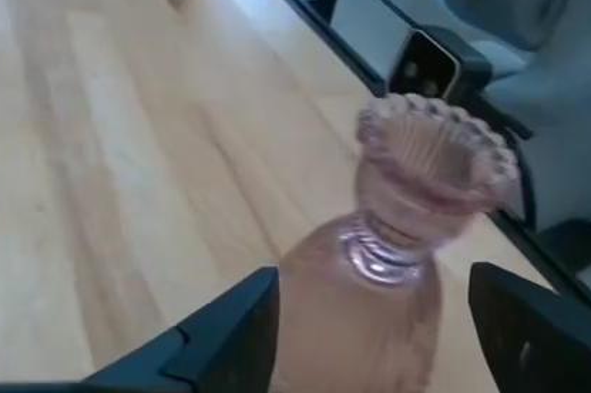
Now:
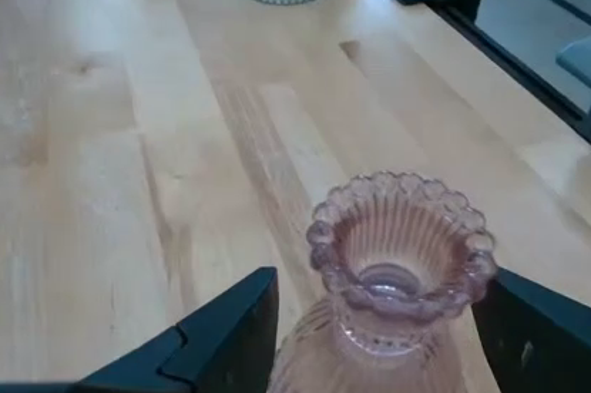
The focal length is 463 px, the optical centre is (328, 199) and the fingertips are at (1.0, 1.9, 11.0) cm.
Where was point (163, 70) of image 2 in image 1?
out of view
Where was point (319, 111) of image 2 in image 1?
[126, 44]
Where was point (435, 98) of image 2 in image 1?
[248, 51]
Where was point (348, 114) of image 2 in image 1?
[156, 51]
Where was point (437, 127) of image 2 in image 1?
[244, 73]
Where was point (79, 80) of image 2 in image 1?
out of view
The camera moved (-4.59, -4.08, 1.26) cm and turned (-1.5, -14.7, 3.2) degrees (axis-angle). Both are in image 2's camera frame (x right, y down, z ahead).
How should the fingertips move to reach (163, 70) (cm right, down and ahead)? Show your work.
Same point in image 1: out of view, so can't triangulate
Depth ≈ 29.9 cm
Right of the camera ≈ -10.8 cm
Down from the camera ≈ -8.4 cm
Offset = (right, down, depth) − fingertips = (-10.8, -8.4, 29.9) − (1.0, 1.9, 11.0) = (-11.8, -10.3, 18.9) cm
Is that point where the fingertips would close? no
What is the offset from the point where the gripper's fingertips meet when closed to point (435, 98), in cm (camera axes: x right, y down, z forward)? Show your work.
Same point in image 1: (248, 51)
Lens distortion: small
With the camera's turn undone = (248, 51) rotated by (1.5, 14.7, -3.2) degrees = (359, 41)
Parallax in x = 359 − 435 = -76 px
Pixels from centre = 359 − 328 = 31 px
Depth = (focal length × move right − pixels from centre × move ahead) ÷ parallax = (463 × (-4.59) − 31 × 1.26) ÷ (-76) = (-2125.17 − 39.06) ÷ (-76) = -2164.23 ÷ (-76) = 28.5 cm
Right of the camera = (x − centre x) × depth ÷ focal length = (435 − 328) × 28.5 ÷ 463 = 6.6 cm
Down from the camera = (y − centre y) × depth ÷ focal length = (98 − 199) × 28.5 ÷ 463 = -6.2 cm
Offset = (right, down, depth) − fingertips = (6.6, -6.2, 28.5) − (1.0, 1.9, 11.0) = (5.6, -8.1, 17.5) cm
Is that point where the fingertips would close? no
